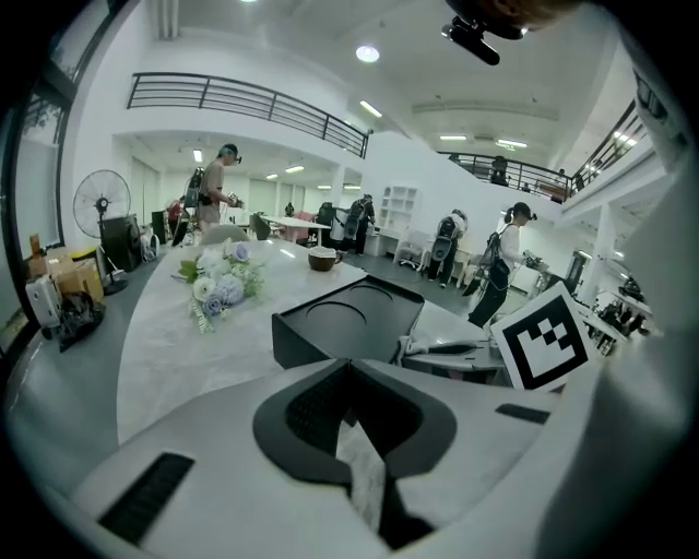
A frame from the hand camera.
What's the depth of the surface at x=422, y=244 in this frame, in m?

3.50 metres.

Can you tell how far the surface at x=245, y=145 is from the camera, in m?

2.70 metres.

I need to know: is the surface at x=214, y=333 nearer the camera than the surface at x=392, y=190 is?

Yes.

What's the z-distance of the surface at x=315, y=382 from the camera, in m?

0.07 metres.

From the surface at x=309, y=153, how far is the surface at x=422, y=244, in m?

3.36 metres.

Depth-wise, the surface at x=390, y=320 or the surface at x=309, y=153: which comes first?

The surface at x=390, y=320.

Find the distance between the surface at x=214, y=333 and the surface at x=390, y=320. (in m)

0.29 metres.

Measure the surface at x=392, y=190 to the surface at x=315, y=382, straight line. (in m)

4.40 metres.

